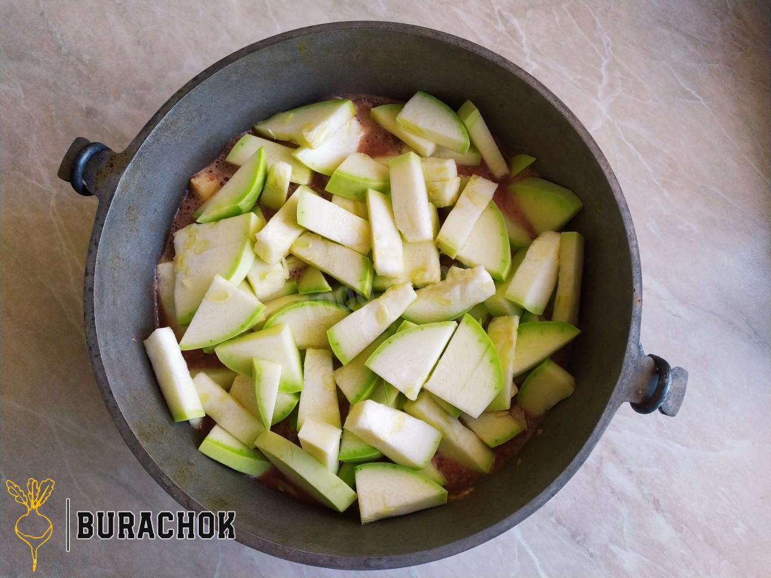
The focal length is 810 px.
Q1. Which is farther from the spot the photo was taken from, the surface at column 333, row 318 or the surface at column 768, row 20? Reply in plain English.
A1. Given the surface at column 333, row 318 and the surface at column 768, row 20, the farther one from the lens is the surface at column 768, row 20.

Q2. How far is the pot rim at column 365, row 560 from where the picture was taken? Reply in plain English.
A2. The pot rim at column 365, row 560 lies at roughly 39 cm from the camera.

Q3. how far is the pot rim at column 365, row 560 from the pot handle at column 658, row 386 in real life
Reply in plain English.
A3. The real-world distance between the pot handle at column 658, row 386 and the pot rim at column 365, row 560 is approximately 17 cm.

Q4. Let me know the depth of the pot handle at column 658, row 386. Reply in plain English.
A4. Looking through the camera, the pot handle at column 658, row 386 is about 41 cm away.

